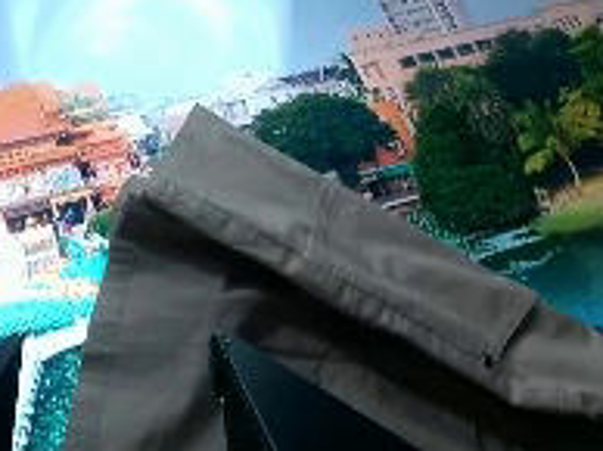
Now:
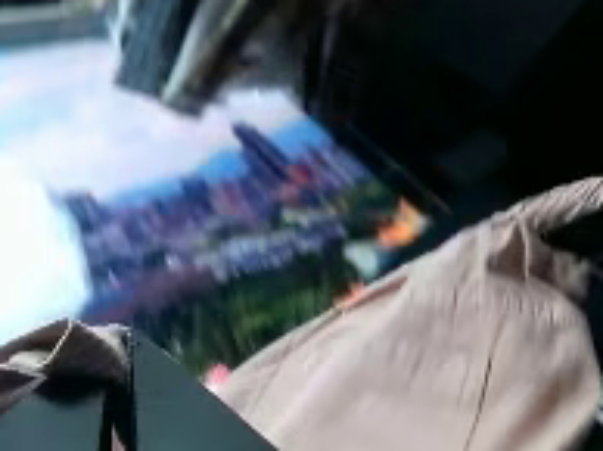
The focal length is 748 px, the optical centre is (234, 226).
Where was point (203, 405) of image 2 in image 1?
on the gripper
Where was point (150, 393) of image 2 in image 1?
on the gripper
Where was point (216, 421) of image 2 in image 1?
on the gripper
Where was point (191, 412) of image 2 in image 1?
on the gripper
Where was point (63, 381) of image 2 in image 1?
on the gripper
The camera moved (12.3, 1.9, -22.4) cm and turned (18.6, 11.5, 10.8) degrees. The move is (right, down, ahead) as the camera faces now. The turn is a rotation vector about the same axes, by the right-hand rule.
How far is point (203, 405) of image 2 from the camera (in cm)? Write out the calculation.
Match in image 1: it moves with the camera, so can't triangulate
Depth by eye ≈ 12.2 cm
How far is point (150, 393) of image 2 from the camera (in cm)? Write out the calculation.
Match in image 1: it moves with the camera, so can't triangulate
Depth by eye ≈ 12.7 cm
